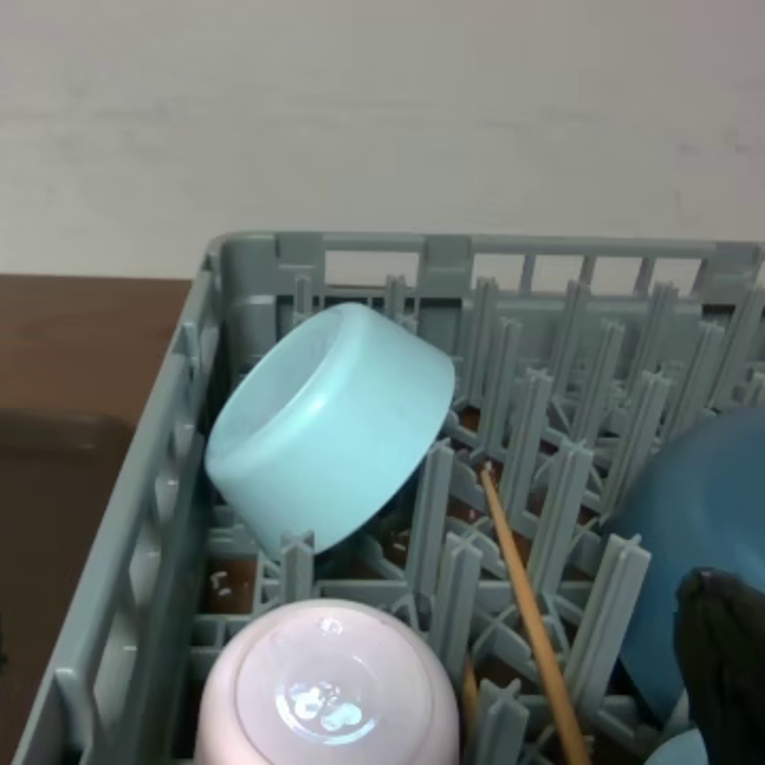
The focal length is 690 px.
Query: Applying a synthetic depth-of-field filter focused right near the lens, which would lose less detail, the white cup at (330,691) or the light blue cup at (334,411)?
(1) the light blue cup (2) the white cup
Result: (2) the white cup
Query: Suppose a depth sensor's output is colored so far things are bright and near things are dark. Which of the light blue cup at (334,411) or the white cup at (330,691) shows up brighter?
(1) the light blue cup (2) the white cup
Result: (1) the light blue cup
